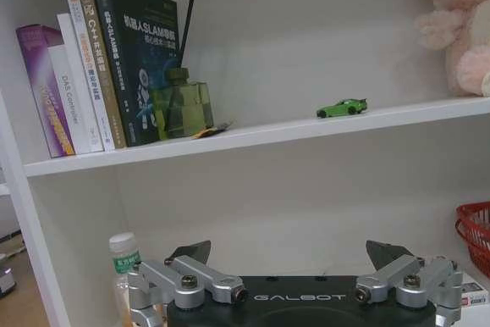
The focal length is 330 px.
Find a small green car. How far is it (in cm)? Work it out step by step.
Position in the image: (342, 108)
Edge pixels: (317, 110), (366, 105)
Apparent size = sqrt((366 - 317)^2 + (110 - 105)^2) = 49 px
Physical size ≈ 7.9 cm
Depth = focal length * physical size / apparent size = 330 * 7.9 / 49 = 53.2 cm
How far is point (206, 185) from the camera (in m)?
0.730
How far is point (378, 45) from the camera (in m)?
0.655
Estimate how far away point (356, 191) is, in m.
0.716
